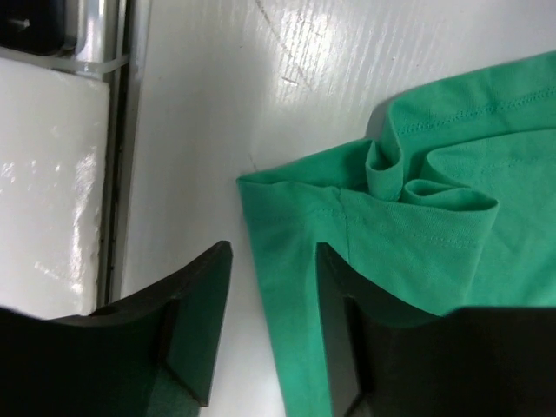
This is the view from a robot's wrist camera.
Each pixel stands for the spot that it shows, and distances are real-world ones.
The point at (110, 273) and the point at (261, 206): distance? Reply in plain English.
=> distance from the point at (110, 273) to the point at (261, 206) is roughly 83 mm
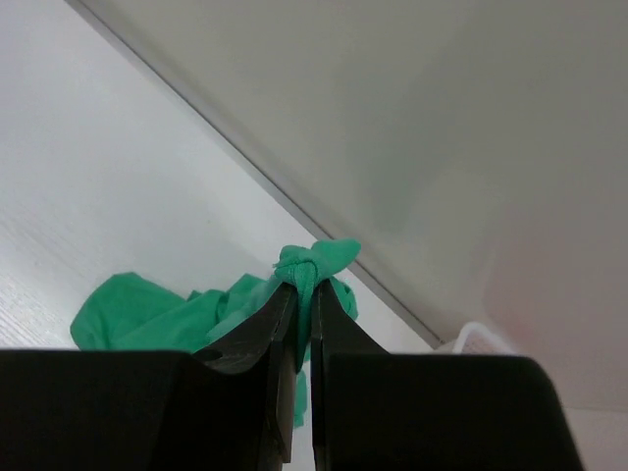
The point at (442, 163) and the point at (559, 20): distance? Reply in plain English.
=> distance from the point at (442, 163) to the point at (559, 20) is roughly 179 mm
